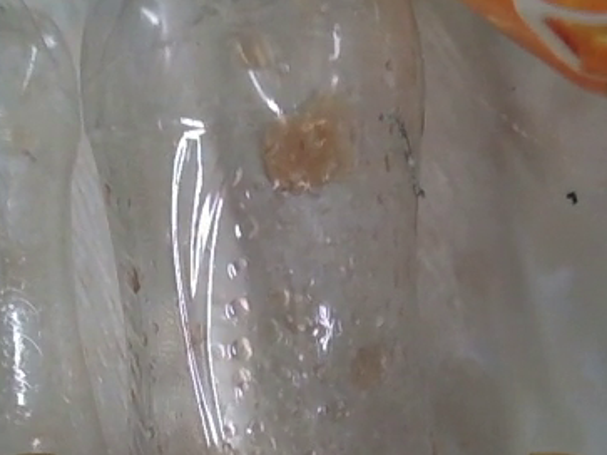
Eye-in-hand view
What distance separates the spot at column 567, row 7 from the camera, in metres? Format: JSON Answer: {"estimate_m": 0.099}
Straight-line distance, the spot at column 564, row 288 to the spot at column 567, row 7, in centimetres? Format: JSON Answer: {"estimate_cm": 6.2}
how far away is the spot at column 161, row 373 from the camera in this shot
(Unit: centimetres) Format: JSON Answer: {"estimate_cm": 14.5}
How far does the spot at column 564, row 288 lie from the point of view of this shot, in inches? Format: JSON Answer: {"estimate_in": 5.4}
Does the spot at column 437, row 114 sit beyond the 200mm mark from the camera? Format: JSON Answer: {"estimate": false}
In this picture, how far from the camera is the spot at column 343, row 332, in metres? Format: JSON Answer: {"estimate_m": 0.138}
